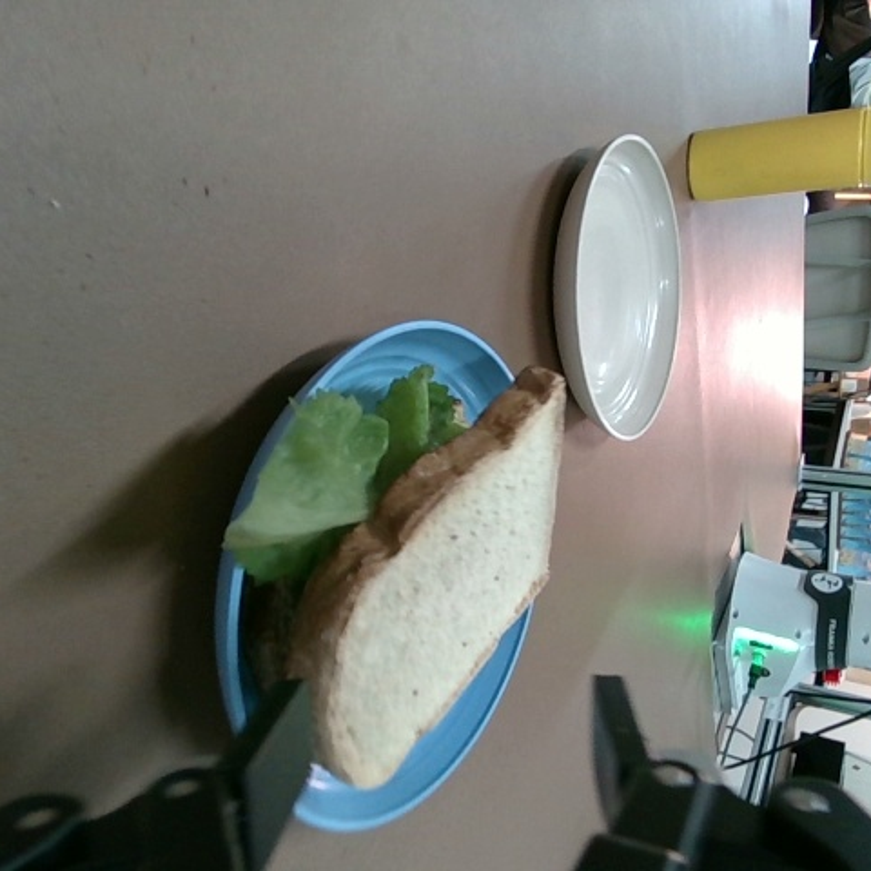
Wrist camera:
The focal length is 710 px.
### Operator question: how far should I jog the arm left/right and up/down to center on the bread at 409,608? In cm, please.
1.8 left, 0.5 up

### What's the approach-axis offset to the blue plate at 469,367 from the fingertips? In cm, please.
16.4

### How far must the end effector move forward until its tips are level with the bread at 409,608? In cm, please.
5.9

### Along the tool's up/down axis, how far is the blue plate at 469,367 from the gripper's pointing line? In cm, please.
8.3 up

